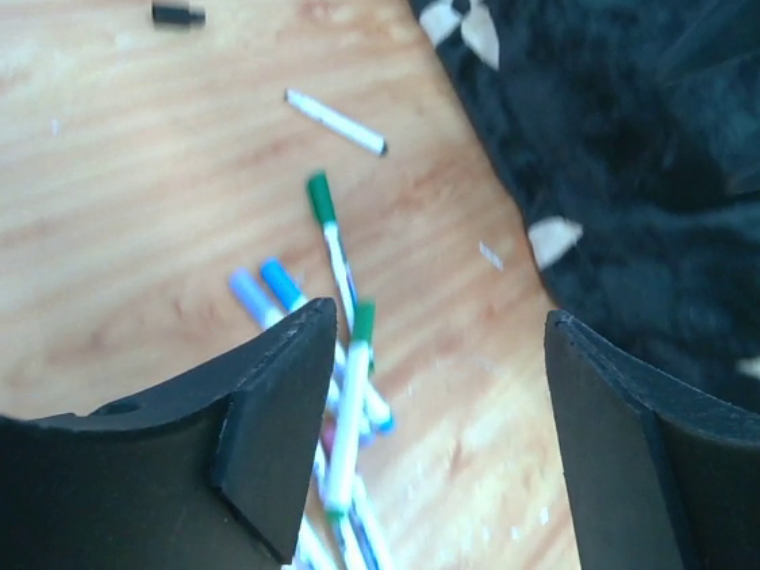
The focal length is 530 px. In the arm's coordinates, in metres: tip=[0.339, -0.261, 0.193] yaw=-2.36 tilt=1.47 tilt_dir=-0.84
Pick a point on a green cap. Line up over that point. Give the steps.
Green cap: pixel (317, 184)
Going straight down, the gripper lands at: (290, 447)
Offset right in the image ≈ -0.015 m, after correcting for the viewing angle (in raw pixels, the point is right of the landing spot)
Offset up in the image ≈ 0.167 m
Image right, in the arm's axes = (cos(yaw), sin(yaw)) = (cos(-2.36), sin(-2.36)) = (-0.710, -0.704)
Image up, in the arm's axes = (-sin(yaw), cos(yaw)) = (0.704, -0.710)
Move = offset right × image right + offset up × image up = -0.015 × (-0.710, -0.704) + 0.167 × (0.704, -0.710) = (0.128, -0.108) m
Target = tip + move = (0.339, -0.261) + (0.128, -0.108) = (0.467, -0.369) m
Length of the move = √(0.128² + (-0.108)²) = 0.167 m
Lined up already (within 0.02 m)? 0.167 ≥ 0.02, so no
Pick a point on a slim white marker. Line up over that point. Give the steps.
Slim white marker: pixel (319, 113)
Going straight down, the gripper lands at: (290, 447)
Offset right in the image ≈ -0.023 m, after correcting for the viewing angle (in raw pixels, the point is right of the landing spot)
Offset up in the image ≈ 0.237 m
Image right, in the arm's axes = (cos(yaw), sin(yaw)) = (cos(-2.36), sin(-2.36)) = (-0.710, -0.704)
Image up, in the arm's axes = (-sin(yaw), cos(yaw)) = (0.704, -0.710)
Move = offset right × image right + offset up × image up = -0.023 × (-0.710, -0.704) + 0.237 × (0.704, -0.710) = (0.183, -0.152) m
Target = tip + move = (0.339, -0.261) + (0.183, -0.152) = (0.522, -0.413) m
Length of the move = √(0.183² + (-0.152)²) = 0.238 m
Lined up already (within 0.02 m)? 0.238 ≥ 0.02, so no
